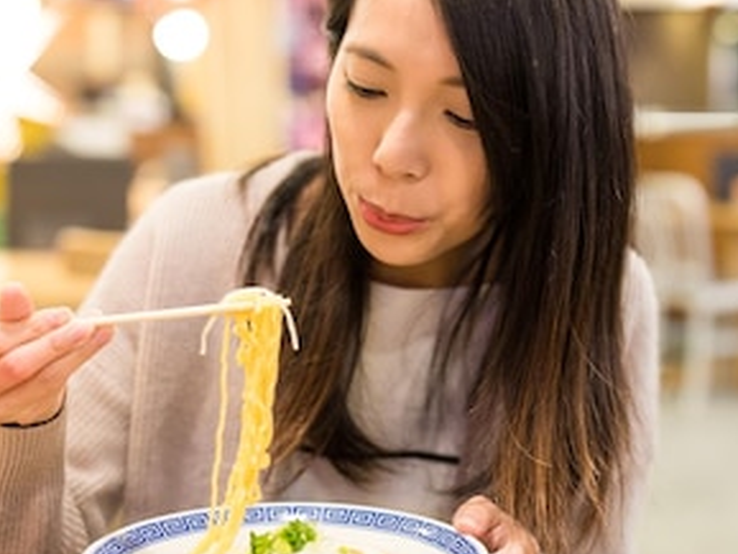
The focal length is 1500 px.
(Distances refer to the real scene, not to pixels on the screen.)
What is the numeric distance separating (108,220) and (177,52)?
17.8 ft

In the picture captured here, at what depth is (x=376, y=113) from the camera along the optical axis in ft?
4.21

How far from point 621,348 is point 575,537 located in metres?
0.20

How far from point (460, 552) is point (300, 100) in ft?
20.4

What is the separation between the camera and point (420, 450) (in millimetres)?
1529

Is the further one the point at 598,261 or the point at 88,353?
the point at 598,261

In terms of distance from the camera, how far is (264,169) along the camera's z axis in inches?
66.1

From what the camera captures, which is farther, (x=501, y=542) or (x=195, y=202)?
(x=195, y=202)

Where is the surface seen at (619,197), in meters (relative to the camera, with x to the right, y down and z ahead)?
(0.24, -0.08, 1.42)

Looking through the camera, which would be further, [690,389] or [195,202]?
[690,389]

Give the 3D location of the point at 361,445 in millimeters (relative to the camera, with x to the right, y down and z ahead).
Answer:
(-7, 169, 1511)

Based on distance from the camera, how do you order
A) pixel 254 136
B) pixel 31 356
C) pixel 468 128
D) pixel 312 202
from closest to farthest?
pixel 31 356, pixel 468 128, pixel 312 202, pixel 254 136

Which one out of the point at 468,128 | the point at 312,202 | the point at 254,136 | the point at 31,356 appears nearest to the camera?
the point at 31,356

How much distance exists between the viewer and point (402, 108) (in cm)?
126

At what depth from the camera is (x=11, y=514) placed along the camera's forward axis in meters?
1.27

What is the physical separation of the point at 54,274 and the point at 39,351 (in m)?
2.91

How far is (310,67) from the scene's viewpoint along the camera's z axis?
7029mm

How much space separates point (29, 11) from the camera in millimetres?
4308

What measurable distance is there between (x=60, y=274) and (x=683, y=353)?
17.8ft

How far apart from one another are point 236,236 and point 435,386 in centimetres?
27

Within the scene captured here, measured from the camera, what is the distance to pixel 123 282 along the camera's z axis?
1.63 m

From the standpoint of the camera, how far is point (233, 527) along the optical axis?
43.8 inches

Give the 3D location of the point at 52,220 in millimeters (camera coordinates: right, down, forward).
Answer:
(-942, -167, 4540)
